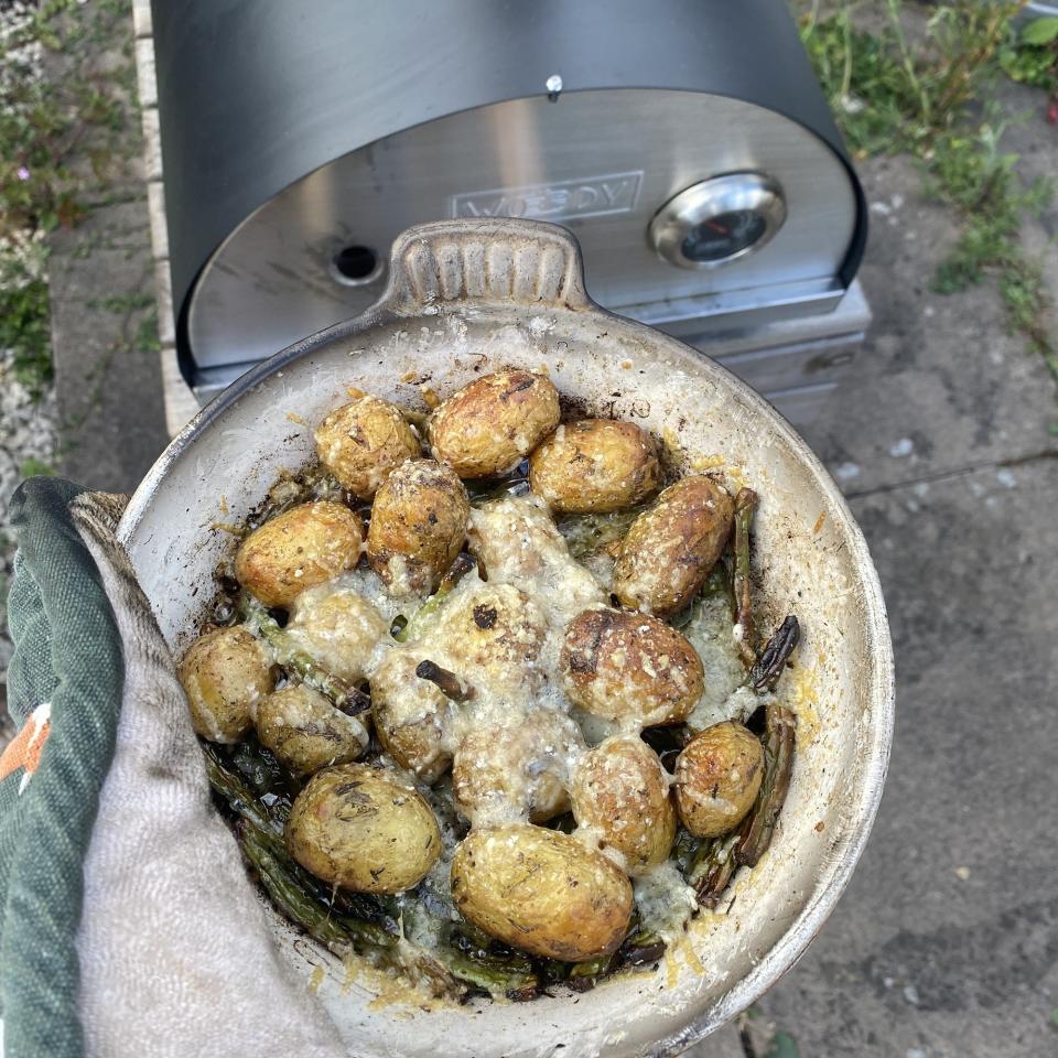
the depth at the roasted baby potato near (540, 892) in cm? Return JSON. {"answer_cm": 51.9}
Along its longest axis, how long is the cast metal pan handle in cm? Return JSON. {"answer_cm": 7.2}
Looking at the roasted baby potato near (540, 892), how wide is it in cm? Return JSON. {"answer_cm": 4.1}
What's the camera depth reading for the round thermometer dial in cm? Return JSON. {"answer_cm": 69.8}
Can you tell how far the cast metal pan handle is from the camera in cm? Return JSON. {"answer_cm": 57.8}
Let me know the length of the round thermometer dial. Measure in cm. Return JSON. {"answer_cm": 6.3}
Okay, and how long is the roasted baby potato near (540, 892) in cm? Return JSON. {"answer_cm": 6.3}
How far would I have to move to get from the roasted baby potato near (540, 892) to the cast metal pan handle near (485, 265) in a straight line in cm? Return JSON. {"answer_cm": 23.2}
